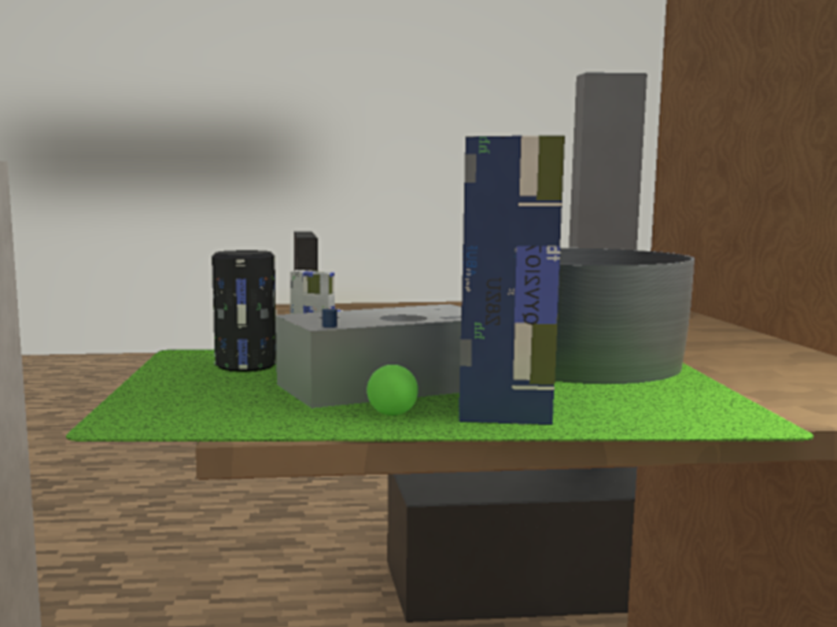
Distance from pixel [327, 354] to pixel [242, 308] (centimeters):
16.4
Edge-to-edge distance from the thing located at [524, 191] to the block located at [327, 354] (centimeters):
0.6
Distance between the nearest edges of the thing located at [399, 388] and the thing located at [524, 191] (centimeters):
3.5
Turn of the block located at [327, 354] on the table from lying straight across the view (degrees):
27
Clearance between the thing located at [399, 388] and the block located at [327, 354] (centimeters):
2.6
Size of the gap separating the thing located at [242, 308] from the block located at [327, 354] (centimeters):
6.0
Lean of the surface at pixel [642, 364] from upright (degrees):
5
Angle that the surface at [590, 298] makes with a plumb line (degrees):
1
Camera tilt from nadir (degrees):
81
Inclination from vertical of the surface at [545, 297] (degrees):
0
